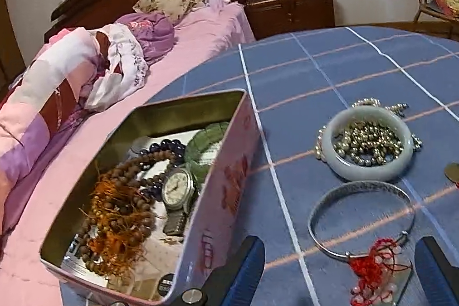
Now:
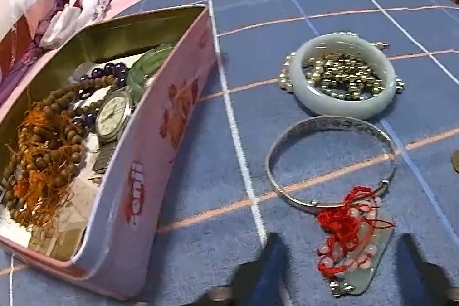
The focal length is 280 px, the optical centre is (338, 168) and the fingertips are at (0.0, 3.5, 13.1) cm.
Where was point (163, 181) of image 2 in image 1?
[226, 242]
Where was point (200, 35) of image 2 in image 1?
[244, 118]
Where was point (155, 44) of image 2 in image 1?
[203, 122]
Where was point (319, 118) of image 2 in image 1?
[350, 184]
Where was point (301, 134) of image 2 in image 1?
[335, 198]
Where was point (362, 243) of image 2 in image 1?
[384, 283]
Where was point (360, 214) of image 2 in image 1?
[382, 261]
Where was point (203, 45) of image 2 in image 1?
[247, 126]
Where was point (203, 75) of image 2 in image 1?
[250, 151]
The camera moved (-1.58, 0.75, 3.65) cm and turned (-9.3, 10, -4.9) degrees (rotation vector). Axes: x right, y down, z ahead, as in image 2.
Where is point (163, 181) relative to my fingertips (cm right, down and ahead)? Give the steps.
In image 1: (226, 242)
Lens distortion: too large to triangulate
Depth by eye: about 12.8 cm
Right of the camera: about -9.3 cm
Down from the camera: about 0.7 cm
From the fingertips = (right, down, depth) - fingertips = (-9.3, 0.7, 12.8) - (0.0, 3.5, 13.1) = (-9.3, -2.8, -0.3) cm
If I closed now, would that point be between the fingertips? no
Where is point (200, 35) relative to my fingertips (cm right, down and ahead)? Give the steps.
In image 1: (244, 118)
Lens distortion: too large to triangulate
Depth by eye: about 16.1 cm
Right of the camera: about -9.6 cm
Down from the camera: about -9.2 cm
From the fingertips = (right, down, depth) - fingertips = (-9.6, -9.2, 16.1) - (0.0, 3.5, 13.1) = (-9.6, -12.7, 3.0) cm
If I closed now, would that point be between the fingertips? no
